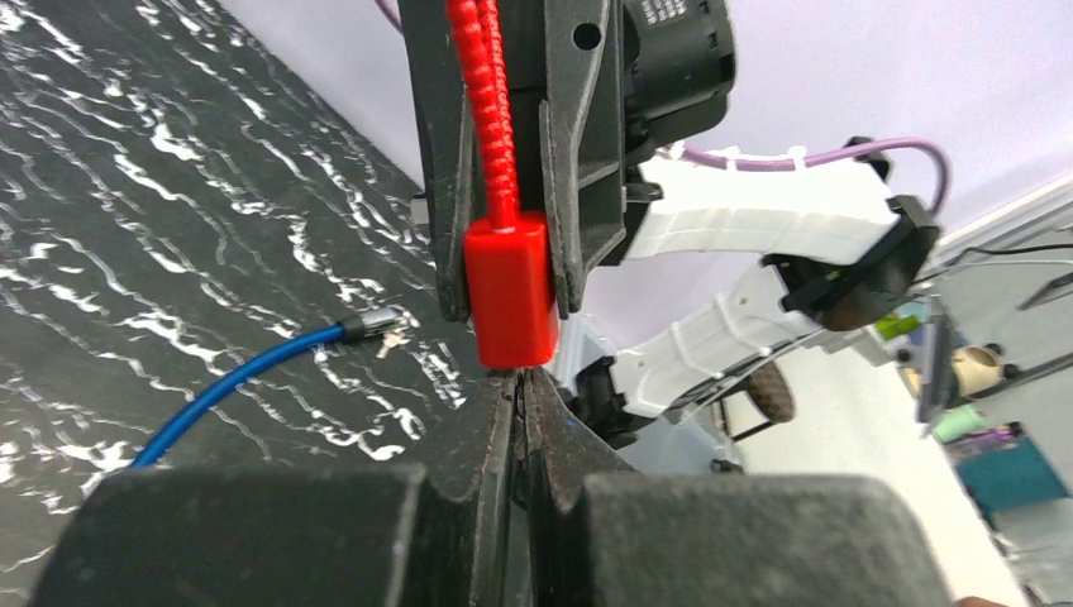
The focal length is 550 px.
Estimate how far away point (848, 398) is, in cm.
251.4
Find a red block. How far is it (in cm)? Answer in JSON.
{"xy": [508, 258], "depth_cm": 11.5}
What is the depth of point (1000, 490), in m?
2.141
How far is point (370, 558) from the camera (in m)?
0.031
